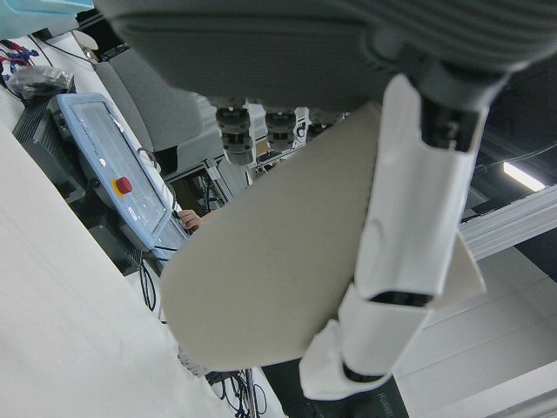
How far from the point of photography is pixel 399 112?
3.09 inches

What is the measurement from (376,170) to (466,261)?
2.07 inches

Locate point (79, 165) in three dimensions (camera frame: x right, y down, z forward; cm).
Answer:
(-33.1, -7.0, 66.5)

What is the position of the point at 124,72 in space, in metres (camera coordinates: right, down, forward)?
(-0.655, -0.565, 1.690)

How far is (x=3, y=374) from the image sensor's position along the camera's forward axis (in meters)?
0.352

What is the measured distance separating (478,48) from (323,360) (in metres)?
0.090

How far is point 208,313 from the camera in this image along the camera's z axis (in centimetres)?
13.4

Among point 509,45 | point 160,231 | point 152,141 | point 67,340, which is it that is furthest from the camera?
point 152,141

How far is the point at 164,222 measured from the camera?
2.768ft

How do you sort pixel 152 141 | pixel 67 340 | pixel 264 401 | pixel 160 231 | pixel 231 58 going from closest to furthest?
pixel 231 58, pixel 67 340, pixel 160 231, pixel 264 401, pixel 152 141

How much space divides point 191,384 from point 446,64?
0.723m

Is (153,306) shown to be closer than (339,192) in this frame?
No

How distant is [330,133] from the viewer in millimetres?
111

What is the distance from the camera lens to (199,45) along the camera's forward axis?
0.084 metres

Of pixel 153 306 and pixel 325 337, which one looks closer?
pixel 325 337

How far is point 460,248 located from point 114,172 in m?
0.677

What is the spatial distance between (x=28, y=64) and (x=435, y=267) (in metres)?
0.874

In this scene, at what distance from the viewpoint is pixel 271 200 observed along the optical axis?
11.7 centimetres

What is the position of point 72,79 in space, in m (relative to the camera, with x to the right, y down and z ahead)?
(-0.388, -0.239, 0.752)

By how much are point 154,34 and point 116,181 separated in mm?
649

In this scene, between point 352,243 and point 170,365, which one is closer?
point 352,243

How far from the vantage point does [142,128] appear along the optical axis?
1.728 m

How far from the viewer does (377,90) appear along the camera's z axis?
9.5 cm
